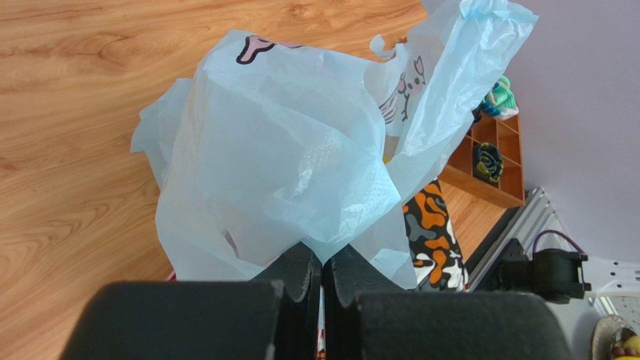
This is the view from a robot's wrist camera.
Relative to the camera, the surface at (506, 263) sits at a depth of 63.6 centimetres.
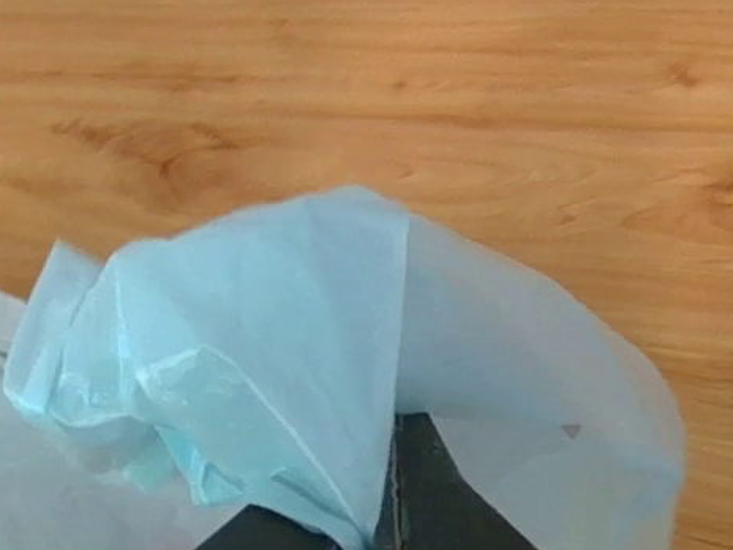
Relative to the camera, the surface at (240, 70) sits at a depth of 60.0 centimetres.
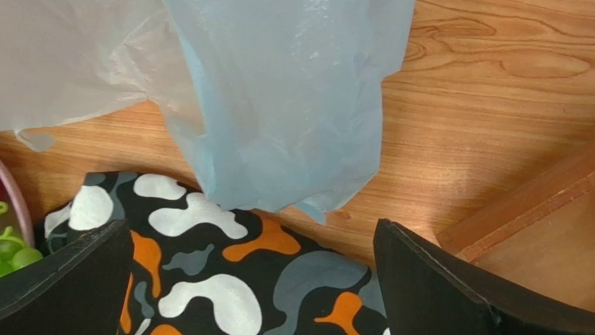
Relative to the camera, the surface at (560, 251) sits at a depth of 27.1 centimetres.
